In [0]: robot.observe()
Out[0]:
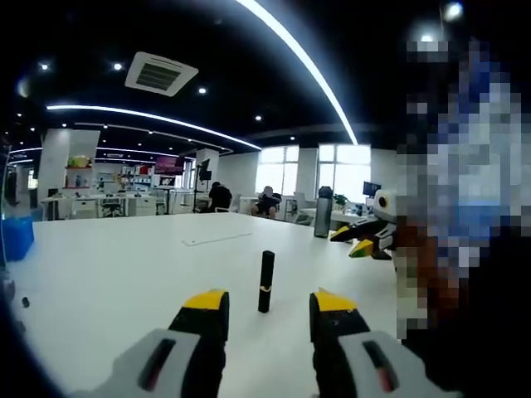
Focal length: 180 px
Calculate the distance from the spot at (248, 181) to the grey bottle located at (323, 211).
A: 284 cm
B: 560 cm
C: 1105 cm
B

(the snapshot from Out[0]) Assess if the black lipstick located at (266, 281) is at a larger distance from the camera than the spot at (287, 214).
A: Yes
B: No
B

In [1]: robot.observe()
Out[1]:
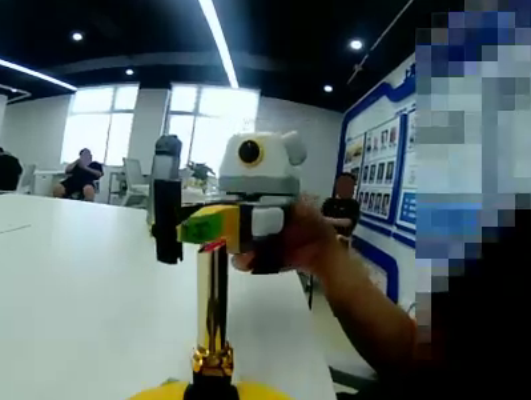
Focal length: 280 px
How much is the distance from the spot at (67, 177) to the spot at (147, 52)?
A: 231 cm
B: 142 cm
A

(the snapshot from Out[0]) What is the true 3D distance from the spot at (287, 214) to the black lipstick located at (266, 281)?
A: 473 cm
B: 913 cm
A

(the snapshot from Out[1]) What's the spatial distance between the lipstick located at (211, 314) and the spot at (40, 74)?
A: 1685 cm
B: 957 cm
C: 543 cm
C

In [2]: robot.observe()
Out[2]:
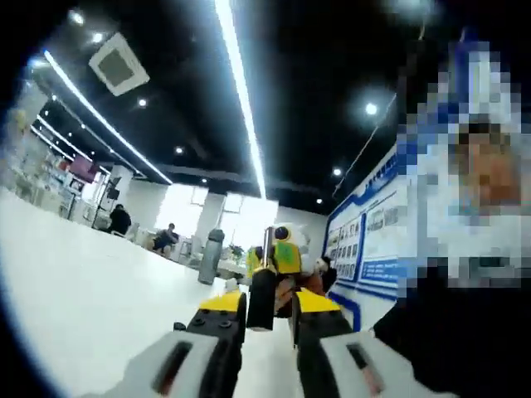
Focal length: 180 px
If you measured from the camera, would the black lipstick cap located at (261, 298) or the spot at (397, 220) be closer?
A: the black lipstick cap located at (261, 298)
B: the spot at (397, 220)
A

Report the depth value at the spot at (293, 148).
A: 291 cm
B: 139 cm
A

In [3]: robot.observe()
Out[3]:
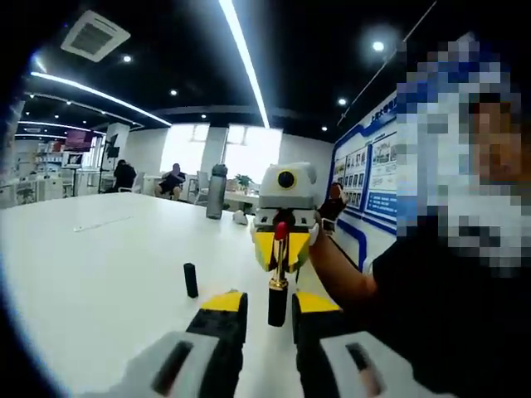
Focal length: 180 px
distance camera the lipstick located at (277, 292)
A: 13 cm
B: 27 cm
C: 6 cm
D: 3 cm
A

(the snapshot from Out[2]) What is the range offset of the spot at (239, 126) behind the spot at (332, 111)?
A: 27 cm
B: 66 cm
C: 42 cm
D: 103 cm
B

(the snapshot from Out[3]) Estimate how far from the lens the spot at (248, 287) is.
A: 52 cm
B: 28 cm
B

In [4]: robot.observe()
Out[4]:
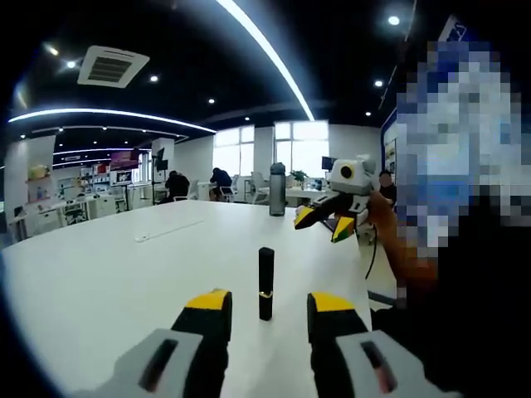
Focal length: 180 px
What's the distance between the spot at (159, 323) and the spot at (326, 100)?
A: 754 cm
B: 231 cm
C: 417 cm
C

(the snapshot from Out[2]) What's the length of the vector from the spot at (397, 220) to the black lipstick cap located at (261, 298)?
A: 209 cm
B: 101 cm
A

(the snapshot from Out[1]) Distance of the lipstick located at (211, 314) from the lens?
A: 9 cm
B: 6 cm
A

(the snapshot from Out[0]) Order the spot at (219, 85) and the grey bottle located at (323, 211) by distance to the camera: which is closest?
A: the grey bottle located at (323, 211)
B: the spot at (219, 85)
A

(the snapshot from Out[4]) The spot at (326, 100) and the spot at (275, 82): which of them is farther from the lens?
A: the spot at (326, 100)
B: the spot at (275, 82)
A

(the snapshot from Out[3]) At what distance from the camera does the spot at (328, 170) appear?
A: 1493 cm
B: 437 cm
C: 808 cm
B

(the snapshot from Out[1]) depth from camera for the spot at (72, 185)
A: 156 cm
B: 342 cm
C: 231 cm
B

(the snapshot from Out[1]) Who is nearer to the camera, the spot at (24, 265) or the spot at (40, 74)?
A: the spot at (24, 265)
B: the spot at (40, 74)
A

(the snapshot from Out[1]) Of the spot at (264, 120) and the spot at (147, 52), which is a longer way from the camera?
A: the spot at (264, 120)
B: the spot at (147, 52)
A

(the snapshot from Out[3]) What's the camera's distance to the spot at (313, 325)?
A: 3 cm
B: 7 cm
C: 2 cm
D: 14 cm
B

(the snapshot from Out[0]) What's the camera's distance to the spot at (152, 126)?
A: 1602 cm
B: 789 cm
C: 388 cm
C

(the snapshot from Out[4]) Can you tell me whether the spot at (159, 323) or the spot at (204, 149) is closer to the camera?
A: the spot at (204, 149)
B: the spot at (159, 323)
B

